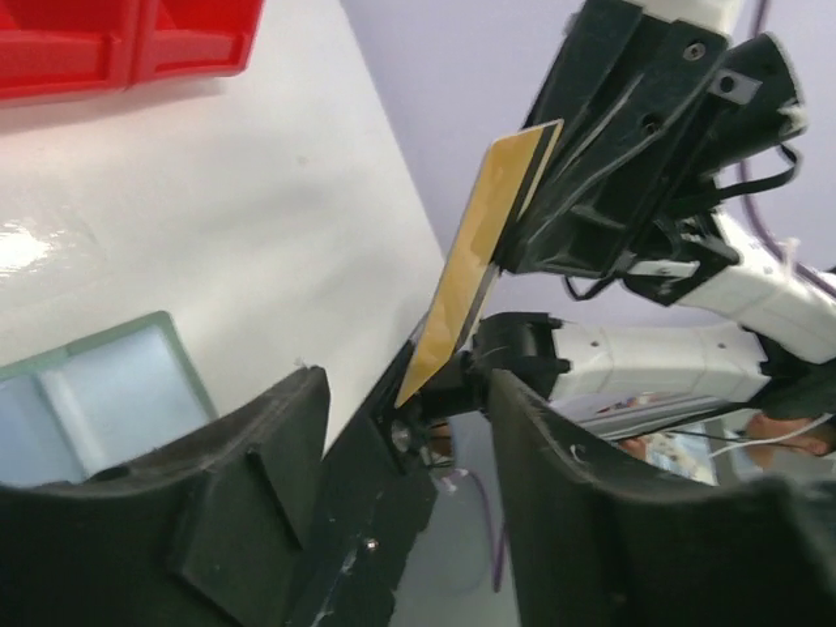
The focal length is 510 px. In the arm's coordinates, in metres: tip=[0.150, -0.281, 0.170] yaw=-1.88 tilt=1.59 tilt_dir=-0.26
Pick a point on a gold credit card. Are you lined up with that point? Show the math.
Gold credit card: pixel (474, 274)
Where the gripper would land if lowered vertically: (57, 466)
Error right in the picture ≈ -0.001 m
Error up in the picture ≈ 0.028 m
Picture right, in the arm's axes = (cos(yaw), sin(yaw)) = (cos(-1.88), sin(-1.88)) = (-0.304, -0.953)
Picture up, in the arm's axes = (-sin(yaw), cos(yaw)) = (0.953, -0.304)
Move = error right · picture right + error up · picture up = -0.001 · (-0.304, -0.953) + 0.028 · (0.953, -0.304) = (0.027, -0.008) m
Goal = tip + move = (0.150, -0.281) + (0.027, -0.008) = (0.177, -0.289) m
Distance to move = √(0.027² + (-0.008)²) = 0.028 m
Lined up (within 0.02 m)? 0.028 ≥ 0.02, so no
